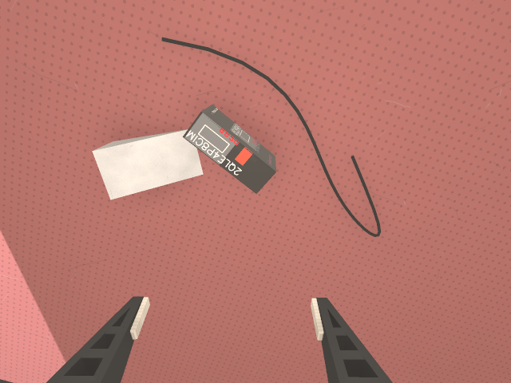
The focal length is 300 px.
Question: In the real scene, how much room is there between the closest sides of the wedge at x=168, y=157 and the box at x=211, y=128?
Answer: 0.6 cm.

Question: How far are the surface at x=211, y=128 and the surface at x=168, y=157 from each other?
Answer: 7.9 cm.

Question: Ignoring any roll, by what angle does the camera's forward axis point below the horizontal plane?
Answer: 68°.

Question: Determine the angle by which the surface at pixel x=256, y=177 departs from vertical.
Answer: 90°.

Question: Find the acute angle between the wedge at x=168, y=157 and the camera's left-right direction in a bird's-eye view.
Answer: 9°.

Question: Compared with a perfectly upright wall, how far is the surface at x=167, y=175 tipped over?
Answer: 65°.

